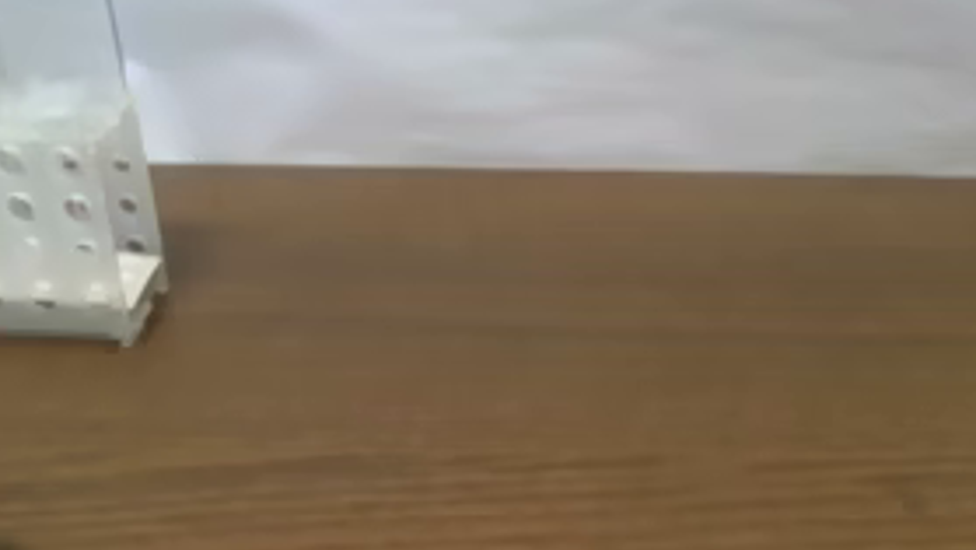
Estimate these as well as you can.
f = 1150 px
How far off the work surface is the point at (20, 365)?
~0.000 meters

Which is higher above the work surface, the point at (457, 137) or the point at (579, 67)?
The point at (579, 67)

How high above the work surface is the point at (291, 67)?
~0.056 meters

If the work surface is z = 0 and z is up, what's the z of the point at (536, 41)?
~0.073 meters

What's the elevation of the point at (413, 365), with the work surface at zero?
~0.000 meters

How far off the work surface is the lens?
~0.252 meters

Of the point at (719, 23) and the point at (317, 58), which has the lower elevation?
The point at (317, 58)

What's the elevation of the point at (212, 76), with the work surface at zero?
~0.051 meters

